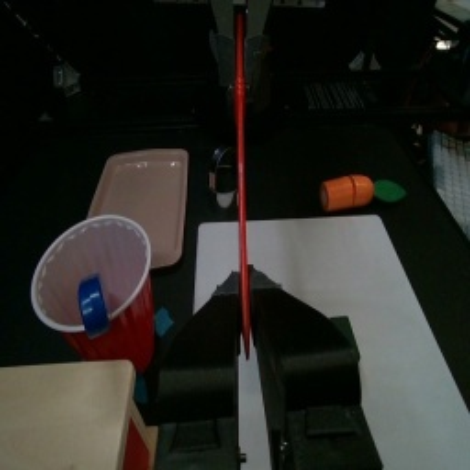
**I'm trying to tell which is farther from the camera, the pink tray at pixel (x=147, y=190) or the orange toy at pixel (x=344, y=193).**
The pink tray

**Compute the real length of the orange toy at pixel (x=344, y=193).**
8.4 centimeters

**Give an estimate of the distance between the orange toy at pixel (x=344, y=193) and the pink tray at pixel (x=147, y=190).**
34.0 centimeters

